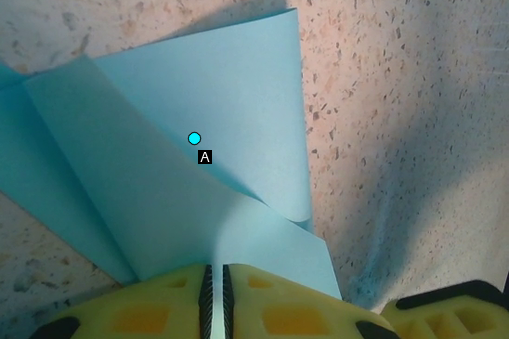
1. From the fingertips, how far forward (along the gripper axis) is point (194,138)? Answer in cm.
0.7 centimetres
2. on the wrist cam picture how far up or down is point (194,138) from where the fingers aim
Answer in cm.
Up by 3.7 centimetres
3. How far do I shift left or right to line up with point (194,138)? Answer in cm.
Left by 0.5 centimetres
